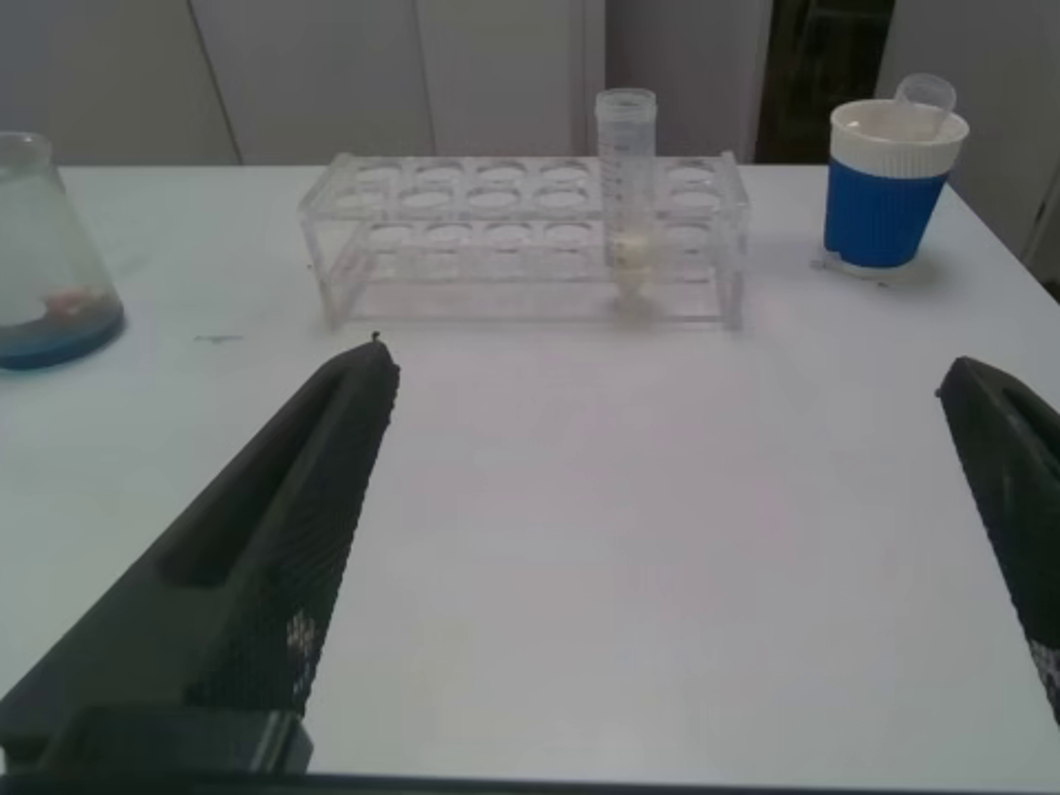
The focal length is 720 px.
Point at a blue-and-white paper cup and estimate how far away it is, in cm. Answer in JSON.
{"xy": [886, 173], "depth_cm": 40.7}
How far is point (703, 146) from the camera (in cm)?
125.1
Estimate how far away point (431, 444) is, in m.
0.34
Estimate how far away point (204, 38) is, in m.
1.27
